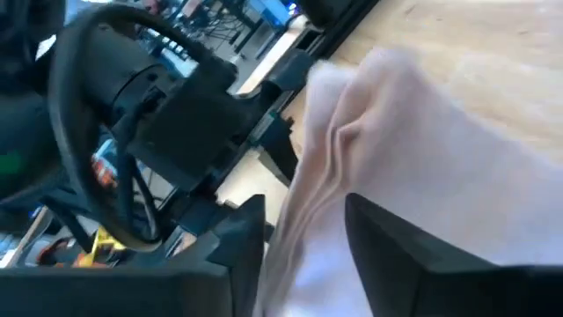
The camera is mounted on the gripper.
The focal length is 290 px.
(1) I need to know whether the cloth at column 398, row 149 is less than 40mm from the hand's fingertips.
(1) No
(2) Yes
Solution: 1
